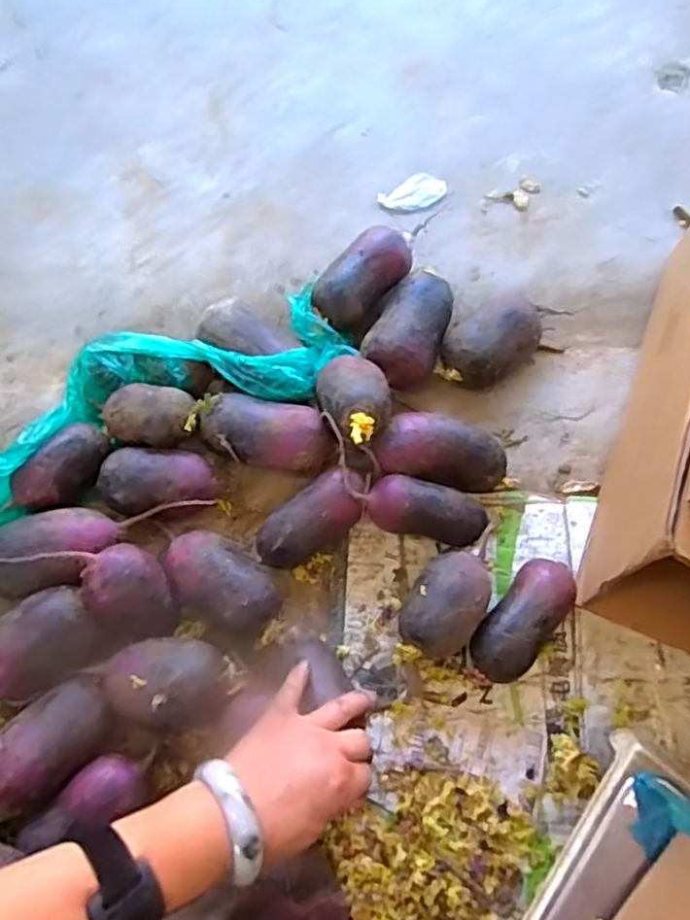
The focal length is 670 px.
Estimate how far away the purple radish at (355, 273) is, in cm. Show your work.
Endpoints: (402, 233), (326, 320)
True span: about 11.9 cm
Span in pixels = sqrt((402 - 326)^2 + (320 - 233)^2) = 116 px
Depth = focal length * true span / span in pixels = 670 * 11.9 / 116 = 68.7 cm
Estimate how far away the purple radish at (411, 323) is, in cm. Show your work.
Endpoints: (447, 282), (388, 382)
True span: about 11.7 cm
Span in pixels = sqrt((447 - 388)^2 + (382 - 282)^2) = 116 px
Depth = focal length * true span / span in pixels = 670 * 11.7 / 116 = 67.6 cm
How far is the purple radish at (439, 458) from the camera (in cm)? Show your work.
Endpoints: (372, 443), (506, 471)
True span: about 12.8 cm
Span in pixels = sqrt((506 - 372)^2 + (471 - 443)^2) = 137 px
Depth = focal length * true span / span in pixels = 670 * 12.8 / 137 = 62.6 cm
